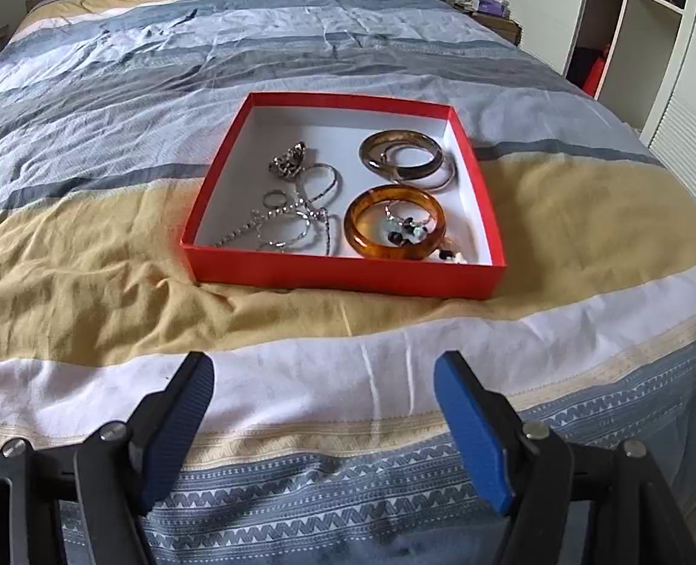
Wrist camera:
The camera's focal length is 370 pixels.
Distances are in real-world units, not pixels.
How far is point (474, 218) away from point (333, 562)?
The segment joining point (474, 218) and point (333, 562) has a length of 24.8 centimeters.
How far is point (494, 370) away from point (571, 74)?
The segment joining point (494, 370) and point (571, 74) has a length of 168.2 centimeters.
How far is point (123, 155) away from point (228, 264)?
The segment joining point (123, 155) and point (228, 264) has a length of 22.2 centimeters.
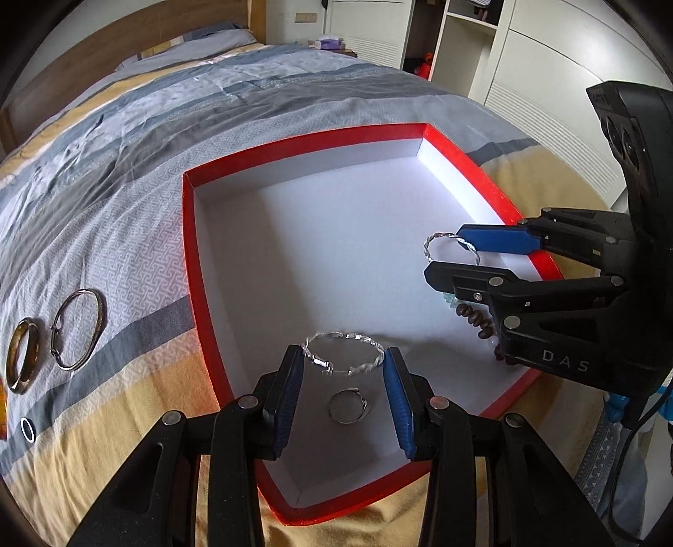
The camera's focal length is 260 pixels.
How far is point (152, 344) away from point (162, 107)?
The segment joining point (152, 344) and point (162, 107) has a length of 51.8 centimeters.
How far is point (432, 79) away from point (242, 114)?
The segment joining point (432, 79) and point (242, 114) has a length of 136.1 centimeters.
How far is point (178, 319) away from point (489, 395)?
The segment joining point (178, 319) and point (489, 395) has a length of 18.7 centimeters.
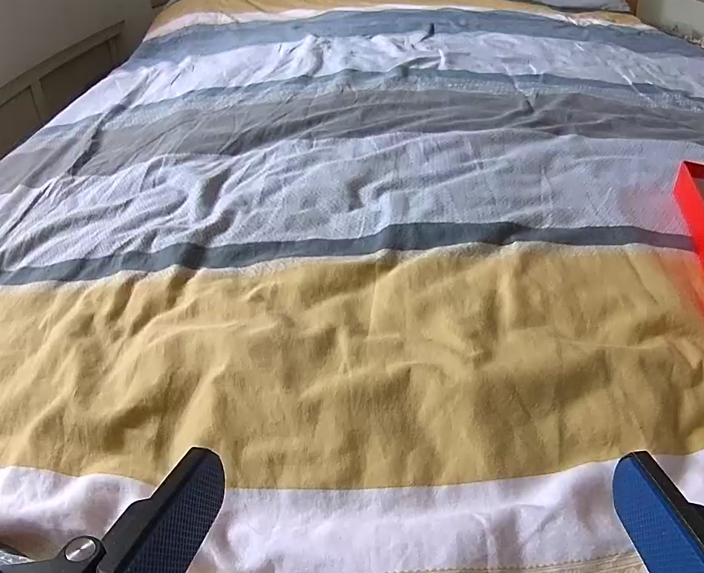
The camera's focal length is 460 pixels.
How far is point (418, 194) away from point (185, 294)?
The segment joining point (418, 194) and point (185, 294) has a length of 20.3 centimeters.
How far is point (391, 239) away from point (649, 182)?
The segment joining point (391, 239) and point (649, 182) has a length of 27.2 centimeters.
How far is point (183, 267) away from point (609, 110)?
The segment joining point (183, 267) and point (609, 110) has a length of 54.9 centimeters.
